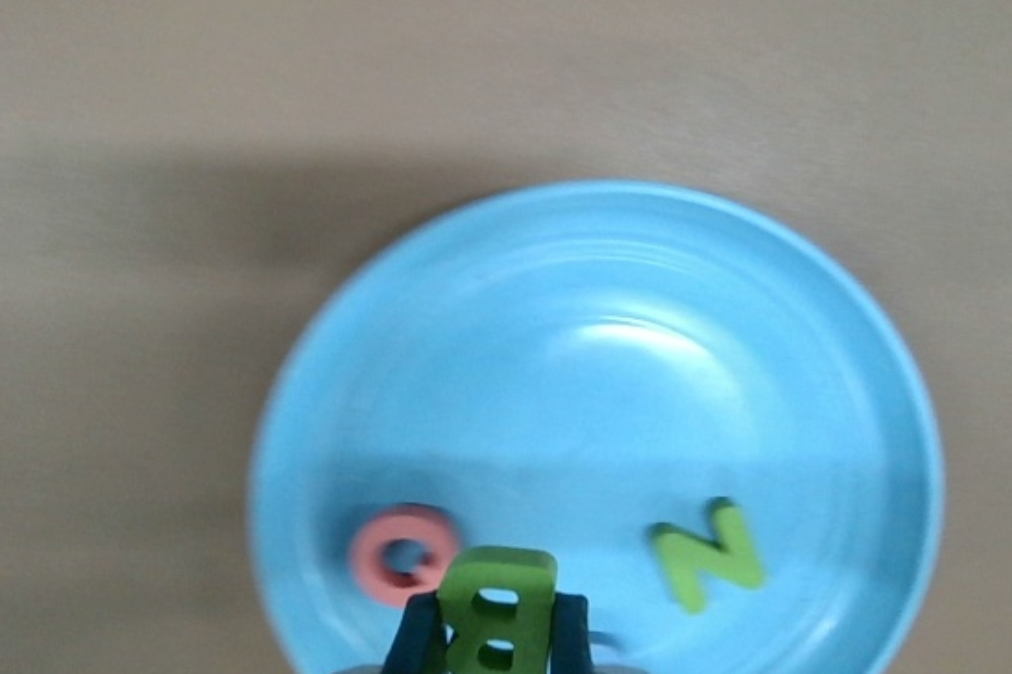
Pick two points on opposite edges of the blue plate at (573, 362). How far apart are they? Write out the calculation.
Physical span ~ 19.0 cm
Opposite edges: (267, 413), (941, 477)
Span in pixels = sqrt((941 - 267)**2 + (477 - 413)**2) = 677 px
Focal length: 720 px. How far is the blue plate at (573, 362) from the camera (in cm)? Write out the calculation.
Distance = focal length * physical span / span in pixels = 720 * 19.0 / 677 = 20.2 cm
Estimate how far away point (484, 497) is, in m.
0.223
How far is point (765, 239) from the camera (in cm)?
19.2
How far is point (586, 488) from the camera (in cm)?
22.4
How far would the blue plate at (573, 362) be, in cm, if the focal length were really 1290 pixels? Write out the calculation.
Distance = focal length * physical span / span in pixels = 1290 * 19.0 / 677 = 36.2 cm
